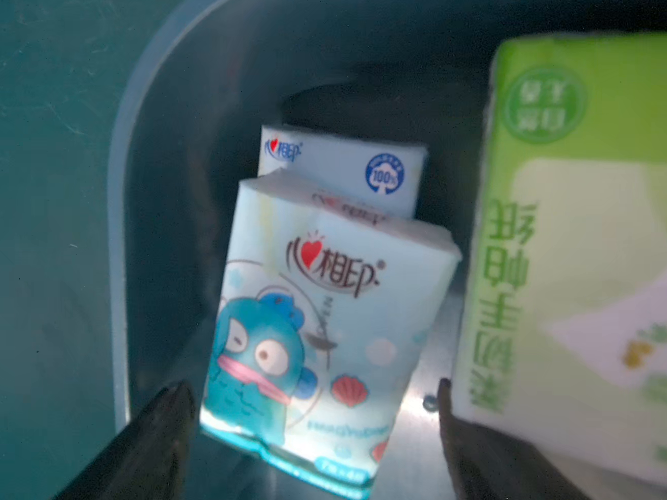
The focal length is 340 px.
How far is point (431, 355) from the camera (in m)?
0.124
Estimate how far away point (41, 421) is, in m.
0.226
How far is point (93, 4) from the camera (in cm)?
16.2
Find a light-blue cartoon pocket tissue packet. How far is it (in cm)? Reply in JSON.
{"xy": [327, 324], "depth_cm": 7.8}
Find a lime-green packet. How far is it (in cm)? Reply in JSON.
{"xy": [645, 250], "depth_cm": 5.6}
